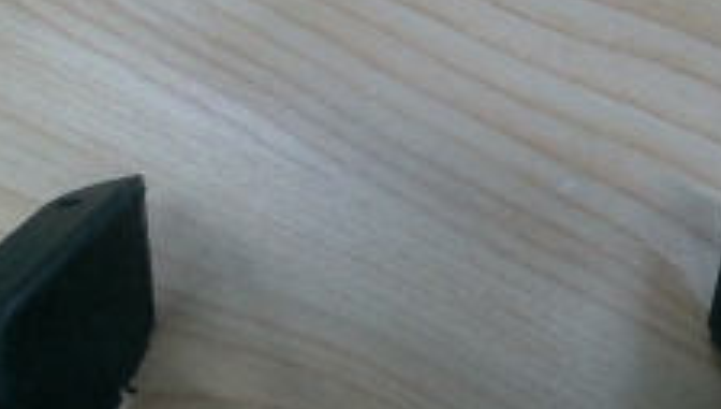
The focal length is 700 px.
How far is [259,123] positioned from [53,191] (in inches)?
1.38

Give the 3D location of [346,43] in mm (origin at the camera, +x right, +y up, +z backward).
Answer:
(-3, 29, -125)

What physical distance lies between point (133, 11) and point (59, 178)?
0.117 ft

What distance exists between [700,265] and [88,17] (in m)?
0.113

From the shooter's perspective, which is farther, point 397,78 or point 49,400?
point 397,78

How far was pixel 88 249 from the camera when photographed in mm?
74

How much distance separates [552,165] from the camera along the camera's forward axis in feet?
0.371

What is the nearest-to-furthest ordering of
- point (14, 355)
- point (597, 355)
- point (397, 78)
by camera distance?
point (14, 355), point (597, 355), point (397, 78)

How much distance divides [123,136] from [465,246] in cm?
5.9

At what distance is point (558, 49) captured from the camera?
0.123 metres

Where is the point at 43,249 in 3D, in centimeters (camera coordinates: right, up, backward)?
(-3.2, -0.4, -7.0)

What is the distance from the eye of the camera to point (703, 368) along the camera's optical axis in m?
0.099

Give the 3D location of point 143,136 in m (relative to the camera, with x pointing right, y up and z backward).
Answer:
(-0.036, 0.011, -0.117)

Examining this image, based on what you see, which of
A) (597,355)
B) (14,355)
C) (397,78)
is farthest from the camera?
(397,78)

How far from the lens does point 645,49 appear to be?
12.3 cm

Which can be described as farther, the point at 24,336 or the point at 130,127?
the point at 130,127

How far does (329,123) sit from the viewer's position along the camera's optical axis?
117mm

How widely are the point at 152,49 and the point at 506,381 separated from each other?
82 millimetres

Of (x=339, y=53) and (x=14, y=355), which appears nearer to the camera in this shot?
(x=14, y=355)

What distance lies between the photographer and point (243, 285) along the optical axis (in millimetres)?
106

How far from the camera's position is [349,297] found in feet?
0.343

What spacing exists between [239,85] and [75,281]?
0.189 ft

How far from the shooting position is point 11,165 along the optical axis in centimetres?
11.5
